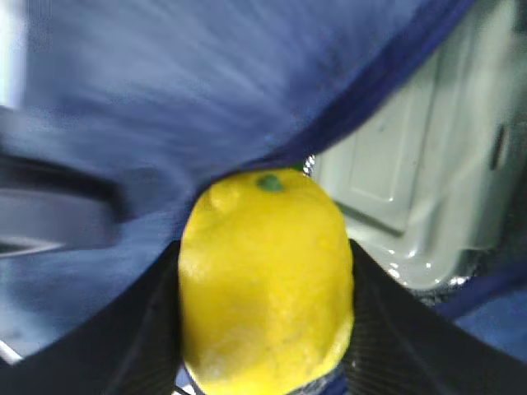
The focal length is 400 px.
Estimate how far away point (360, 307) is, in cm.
9.5
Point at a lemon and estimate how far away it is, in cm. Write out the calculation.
Position in the image: (266, 283)
Edge pixels: (180, 283), (352, 281)
Apparent size = sqrt((352 - 180)^2 + (283 - 281)^2) = 172 px
True size: about 4.2 cm
Distance from the camera = focal length * true size / apparent size = 400 * 4.2 / 172 = 9.8 cm
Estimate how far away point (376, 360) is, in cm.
8.4
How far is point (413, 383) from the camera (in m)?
0.063
